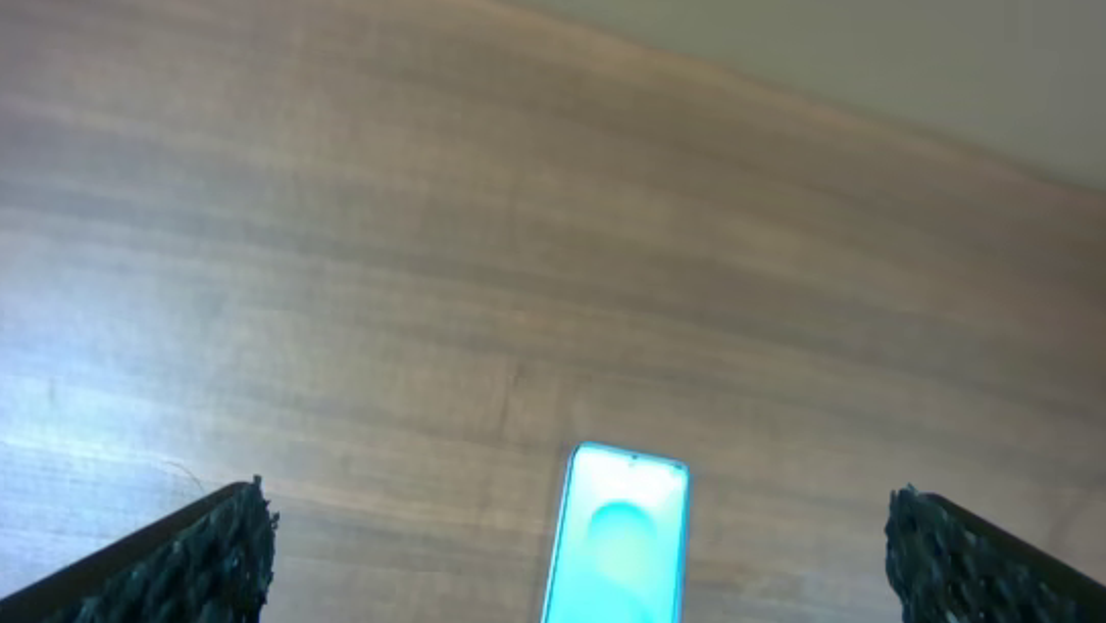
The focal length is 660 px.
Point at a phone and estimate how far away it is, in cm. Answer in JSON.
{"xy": [613, 609], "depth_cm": 33.6}
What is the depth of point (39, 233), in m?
0.35
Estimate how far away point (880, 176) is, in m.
0.53
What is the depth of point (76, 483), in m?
0.30
